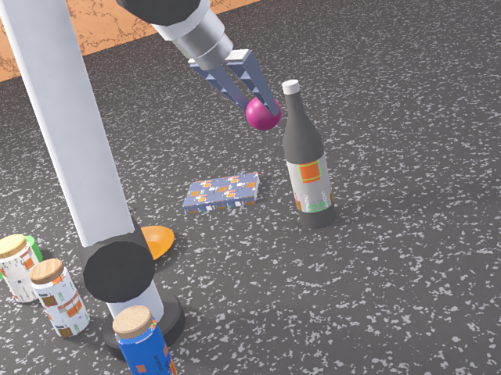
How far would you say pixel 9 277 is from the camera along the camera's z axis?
43.38 inches

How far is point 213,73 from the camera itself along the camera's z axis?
853 mm

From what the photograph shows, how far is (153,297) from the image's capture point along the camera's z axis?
91.8 cm

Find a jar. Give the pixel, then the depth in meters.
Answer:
[59,298], 0.964 meters

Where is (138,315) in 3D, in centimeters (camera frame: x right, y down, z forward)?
(-15.8, 18.0, 78.4)

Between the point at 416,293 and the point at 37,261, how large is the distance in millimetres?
741

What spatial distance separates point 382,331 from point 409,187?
1.406 ft

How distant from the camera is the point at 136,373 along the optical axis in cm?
79.6

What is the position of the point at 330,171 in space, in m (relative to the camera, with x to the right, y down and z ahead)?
(0.192, -0.038, 1.332)

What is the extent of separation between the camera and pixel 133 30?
3.412 meters

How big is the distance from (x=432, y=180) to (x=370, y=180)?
133mm

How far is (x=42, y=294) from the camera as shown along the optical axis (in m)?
0.957

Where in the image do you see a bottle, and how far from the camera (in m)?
(307, 163), 1.060 m

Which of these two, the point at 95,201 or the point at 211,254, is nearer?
the point at 95,201

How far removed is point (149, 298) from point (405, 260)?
1.459 ft

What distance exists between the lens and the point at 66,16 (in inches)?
28.42

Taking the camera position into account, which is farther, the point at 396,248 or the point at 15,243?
the point at 15,243

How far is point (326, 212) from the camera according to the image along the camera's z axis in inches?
43.98

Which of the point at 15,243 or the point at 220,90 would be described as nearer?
the point at 220,90
